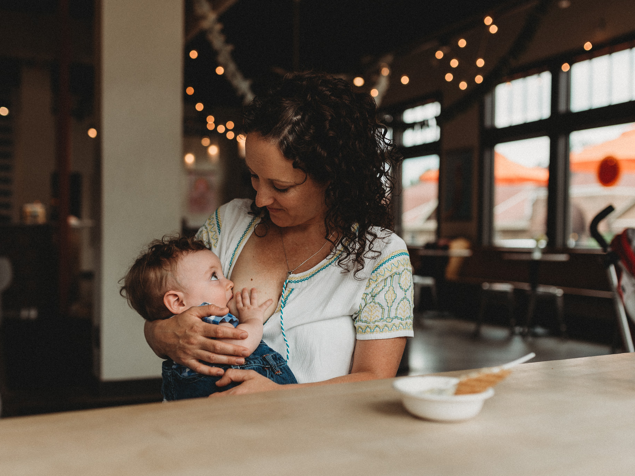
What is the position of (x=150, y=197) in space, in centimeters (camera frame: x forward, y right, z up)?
(418, -120, 29)

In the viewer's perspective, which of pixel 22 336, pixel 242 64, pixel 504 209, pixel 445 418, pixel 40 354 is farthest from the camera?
pixel 242 64

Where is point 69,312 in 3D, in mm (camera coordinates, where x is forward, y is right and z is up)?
(7871, -3360, -1016)

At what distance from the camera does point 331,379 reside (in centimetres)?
130

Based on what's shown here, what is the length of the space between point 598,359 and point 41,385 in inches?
163

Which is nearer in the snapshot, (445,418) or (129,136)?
(445,418)

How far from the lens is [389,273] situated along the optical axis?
57.8 inches

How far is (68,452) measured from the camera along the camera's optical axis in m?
0.73

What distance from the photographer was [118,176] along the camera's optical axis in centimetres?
410

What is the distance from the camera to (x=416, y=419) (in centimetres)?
88

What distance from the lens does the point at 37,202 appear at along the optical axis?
10815 mm

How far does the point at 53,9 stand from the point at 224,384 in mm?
10286

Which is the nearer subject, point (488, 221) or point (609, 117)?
point (609, 117)

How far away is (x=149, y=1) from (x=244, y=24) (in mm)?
5539

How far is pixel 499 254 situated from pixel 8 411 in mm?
6780

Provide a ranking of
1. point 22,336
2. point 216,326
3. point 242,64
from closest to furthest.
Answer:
1. point 216,326
2. point 22,336
3. point 242,64

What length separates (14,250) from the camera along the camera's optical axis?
748 centimetres

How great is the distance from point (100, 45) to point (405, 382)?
396 centimetres

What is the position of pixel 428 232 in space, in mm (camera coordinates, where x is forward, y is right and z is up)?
(10730, 2074, 98)

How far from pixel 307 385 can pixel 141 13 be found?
3.76m

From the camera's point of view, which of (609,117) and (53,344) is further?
(609,117)

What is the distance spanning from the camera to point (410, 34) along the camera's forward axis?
8.90 metres

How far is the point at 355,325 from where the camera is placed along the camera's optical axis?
148 cm
